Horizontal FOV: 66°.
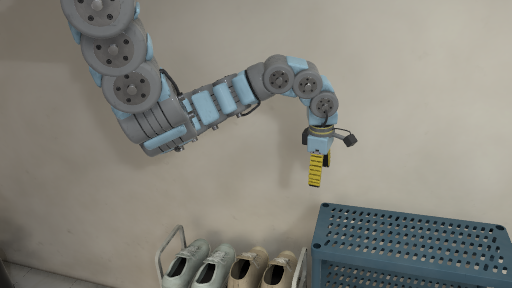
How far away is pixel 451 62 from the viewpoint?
1.04 meters

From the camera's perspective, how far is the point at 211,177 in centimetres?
146.7

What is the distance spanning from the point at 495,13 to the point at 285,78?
53.7 cm

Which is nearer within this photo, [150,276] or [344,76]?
[344,76]

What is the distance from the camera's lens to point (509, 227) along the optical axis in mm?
1198

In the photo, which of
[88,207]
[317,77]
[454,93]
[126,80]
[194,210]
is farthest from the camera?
[88,207]

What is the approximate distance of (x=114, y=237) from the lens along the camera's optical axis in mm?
1808

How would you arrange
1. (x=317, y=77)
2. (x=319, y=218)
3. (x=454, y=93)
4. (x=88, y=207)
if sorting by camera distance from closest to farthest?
(x=317, y=77) < (x=454, y=93) < (x=319, y=218) < (x=88, y=207)

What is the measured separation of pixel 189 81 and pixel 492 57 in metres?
0.87

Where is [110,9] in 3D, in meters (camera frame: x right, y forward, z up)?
(-0.209, 0.569, 0.193)

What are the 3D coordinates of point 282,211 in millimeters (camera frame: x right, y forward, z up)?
(96, 1438, -245)

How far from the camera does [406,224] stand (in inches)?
45.54

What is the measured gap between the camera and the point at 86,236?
6.134 ft

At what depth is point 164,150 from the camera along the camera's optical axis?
0.78m

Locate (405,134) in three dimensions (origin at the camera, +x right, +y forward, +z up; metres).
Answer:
(0.439, 1.164, 0.028)

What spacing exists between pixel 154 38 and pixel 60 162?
2.540ft

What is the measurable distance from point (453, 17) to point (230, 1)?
59.3 cm

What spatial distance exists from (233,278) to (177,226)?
0.36 meters

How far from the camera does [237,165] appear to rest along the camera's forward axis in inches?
55.31

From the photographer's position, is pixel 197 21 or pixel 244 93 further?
pixel 197 21

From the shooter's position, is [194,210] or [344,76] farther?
[194,210]

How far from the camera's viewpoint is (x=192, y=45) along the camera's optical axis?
48.92 inches

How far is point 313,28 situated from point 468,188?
2.164ft
